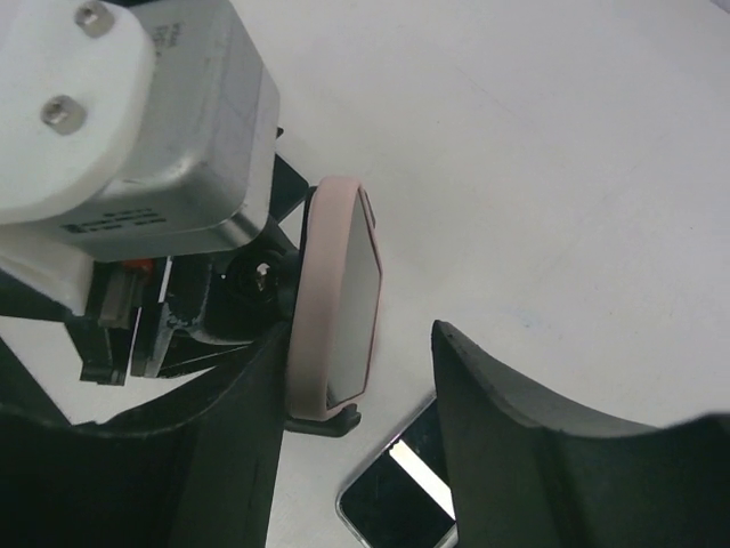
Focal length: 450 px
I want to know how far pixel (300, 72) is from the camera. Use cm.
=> approx. 41.6cm
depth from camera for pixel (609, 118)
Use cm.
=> approx. 41.7cm
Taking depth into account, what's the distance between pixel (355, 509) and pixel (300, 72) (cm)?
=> approx. 37.5cm
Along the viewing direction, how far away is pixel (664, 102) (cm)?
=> approx. 42.4cm
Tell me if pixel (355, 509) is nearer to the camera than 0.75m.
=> yes
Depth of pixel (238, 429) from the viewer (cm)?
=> approx. 9.1cm
